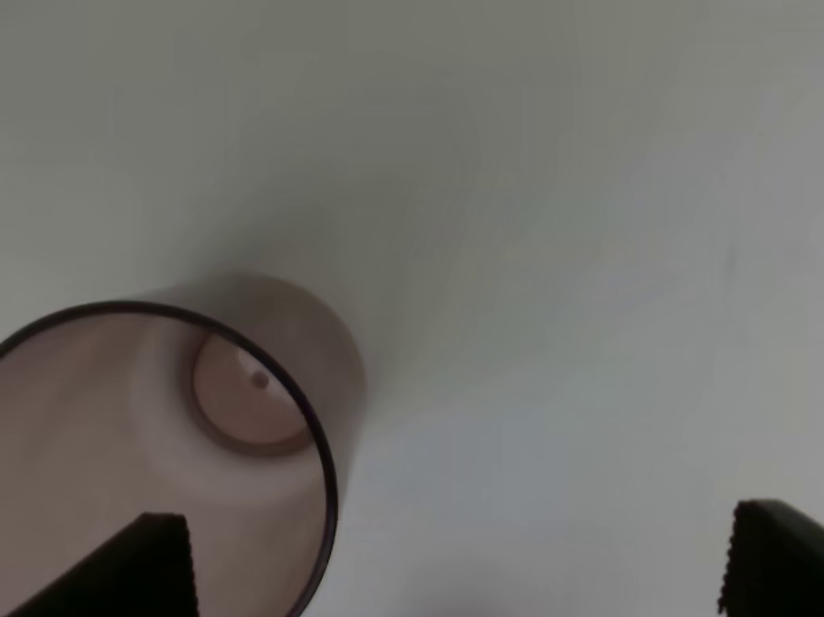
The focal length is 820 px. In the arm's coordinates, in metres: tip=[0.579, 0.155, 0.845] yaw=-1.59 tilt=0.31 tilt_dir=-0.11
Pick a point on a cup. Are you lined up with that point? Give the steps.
Cup: pixel (163, 449)
Spot straight below the gripper: (441, 401)
Gap right in the picture ~ -0.075 m
Gap up in the picture ~ -0.010 m
Picture right, in the arm's axes = (cos(yaw), sin(yaw)) = (cos(-1.59), sin(-1.59)) = (-0.019, -1.000)
Picture up, in the arm's axes = (-sin(yaw), cos(yaw)) = (1.000, -0.019)
Move = gap right * picture right + gap up * picture up = -0.075 * (-0.019, -1.000) + (-0.010) * (1.000, -0.019) = (-0.009, 0.075) m
Target = tip + move = (0.579, 0.155) + (-0.009, 0.075) = (0.570, 0.230) m
Length of the move = sqrt((-0.009)**2 + 0.075**2) = 0.076 m
Lined up (within 0.02 m)? 0.076 >= 0.02, so no
